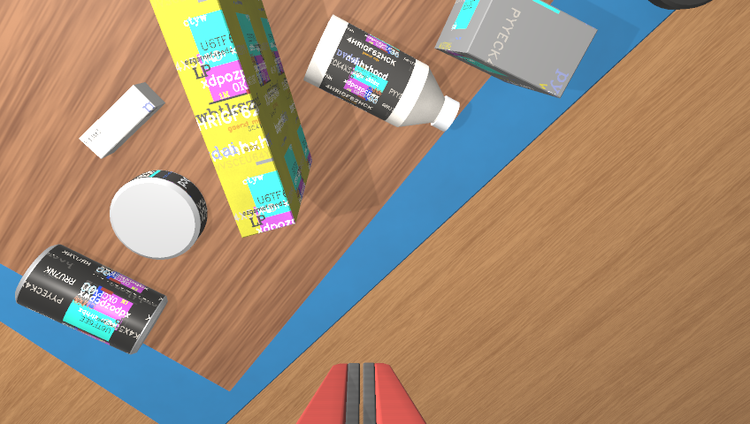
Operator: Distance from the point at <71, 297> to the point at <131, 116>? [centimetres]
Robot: 18
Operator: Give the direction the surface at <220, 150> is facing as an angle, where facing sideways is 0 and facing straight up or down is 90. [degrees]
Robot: 90
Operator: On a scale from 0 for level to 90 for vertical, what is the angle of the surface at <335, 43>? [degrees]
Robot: 21
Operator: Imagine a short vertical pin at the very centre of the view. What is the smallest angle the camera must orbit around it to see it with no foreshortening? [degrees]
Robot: 70
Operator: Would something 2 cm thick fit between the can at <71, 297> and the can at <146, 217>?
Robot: yep
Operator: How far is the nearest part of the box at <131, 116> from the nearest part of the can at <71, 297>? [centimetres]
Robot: 10
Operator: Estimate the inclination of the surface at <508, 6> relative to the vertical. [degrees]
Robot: 90
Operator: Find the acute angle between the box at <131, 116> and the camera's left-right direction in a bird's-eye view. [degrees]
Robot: 40
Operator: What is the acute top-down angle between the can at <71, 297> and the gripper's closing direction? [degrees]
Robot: 33
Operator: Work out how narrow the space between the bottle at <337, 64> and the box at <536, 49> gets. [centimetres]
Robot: 2
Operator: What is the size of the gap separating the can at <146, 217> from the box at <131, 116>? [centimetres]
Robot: 3
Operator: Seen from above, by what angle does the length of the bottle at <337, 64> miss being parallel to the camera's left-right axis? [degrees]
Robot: 27
